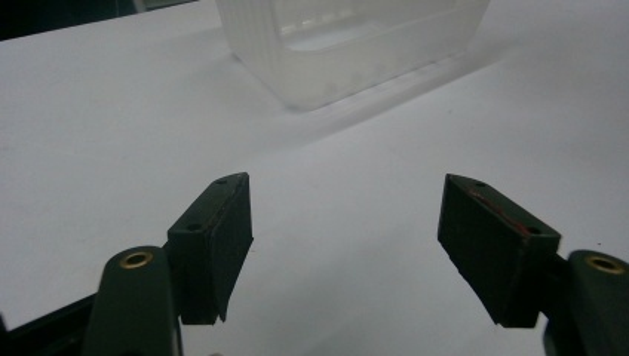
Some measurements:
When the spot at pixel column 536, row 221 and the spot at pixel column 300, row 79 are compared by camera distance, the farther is the spot at pixel column 300, row 79.
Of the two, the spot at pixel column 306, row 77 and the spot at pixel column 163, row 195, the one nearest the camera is the spot at pixel column 163, row 195.
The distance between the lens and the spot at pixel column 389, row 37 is 240 millimeters.
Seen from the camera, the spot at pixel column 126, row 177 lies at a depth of 198 millimeters.
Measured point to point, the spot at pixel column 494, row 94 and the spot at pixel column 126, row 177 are 286 millimeters apart.
